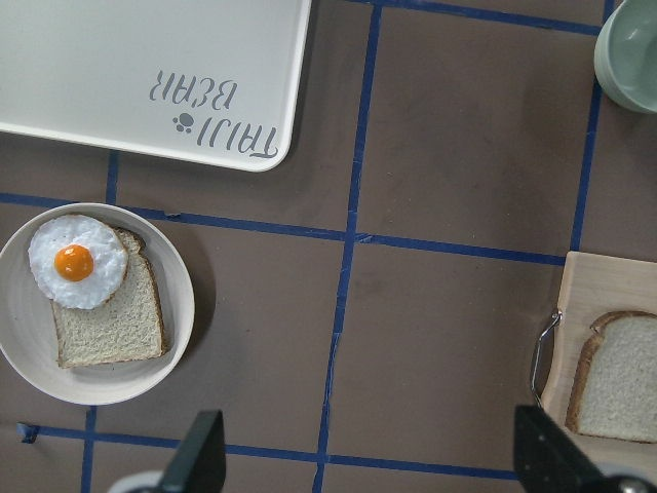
Give the bread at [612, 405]'s location relative to the fingertip point as (x, y, z) in inches; axes follow the camera with x forward, y right, z down.

[12.9, 10.9, 4.1]

How far is the egg from the closed-fingertip point along each camera axis (x forward, y right, z down)? Report x, y, z in inches, measured from the fingertips.

[11.3, -9.7, -1.9]

